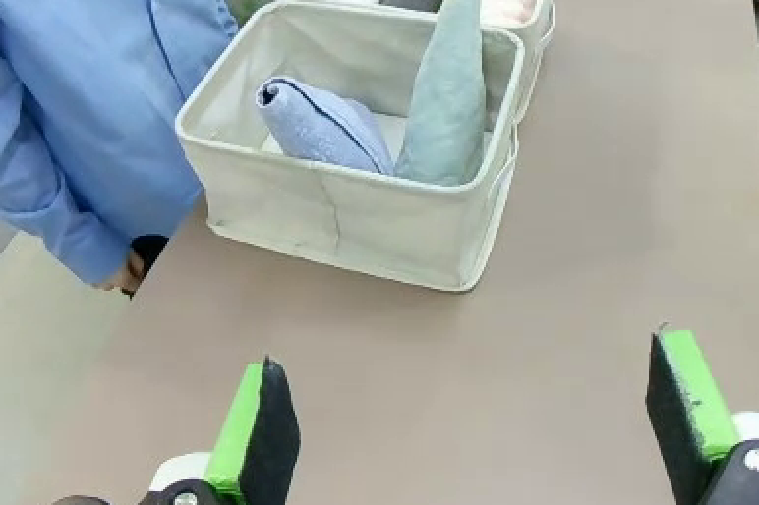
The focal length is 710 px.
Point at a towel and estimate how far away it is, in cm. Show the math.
Pixel: (443, 148)
Endpoints: (419, 72), (484, 87)
Apparent size = √((484 − 419)² + (87 − 72)²) = 67 px
Real size ≈ 6.2 cm
Depth = focal length × real size / apparent size = 710 × 6.2 / 67 = 65.7 cm
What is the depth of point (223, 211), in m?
0.666
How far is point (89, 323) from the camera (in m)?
1.649
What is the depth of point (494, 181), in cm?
61.3
